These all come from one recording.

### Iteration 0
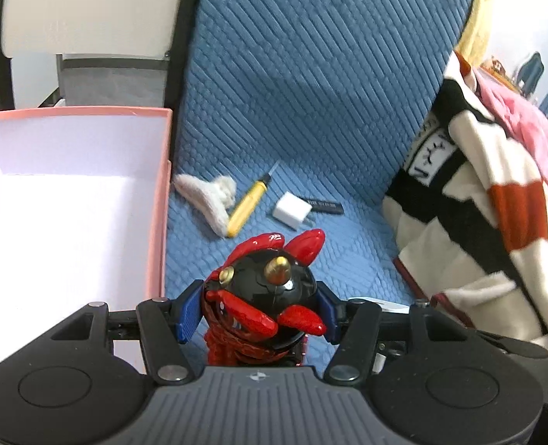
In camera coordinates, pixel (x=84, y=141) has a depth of 0.327 m.

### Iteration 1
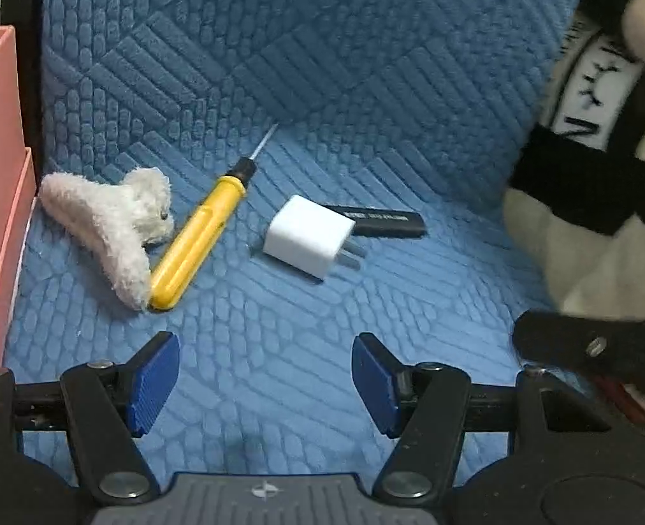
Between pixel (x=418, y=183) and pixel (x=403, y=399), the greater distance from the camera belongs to pixel (x=418, y=183).
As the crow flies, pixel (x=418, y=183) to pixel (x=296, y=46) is 0.141 m.
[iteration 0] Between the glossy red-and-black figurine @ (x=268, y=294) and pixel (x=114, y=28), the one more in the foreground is the glossy red-and-black figurine @ (x=268, y=294).
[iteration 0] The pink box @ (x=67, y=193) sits 0.339 m from the camera.
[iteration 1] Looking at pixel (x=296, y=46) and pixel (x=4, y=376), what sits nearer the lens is pixel (x=4, y=376).
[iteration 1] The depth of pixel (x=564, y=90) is 0.333 m.
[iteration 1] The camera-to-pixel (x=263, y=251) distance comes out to 0.289 m.
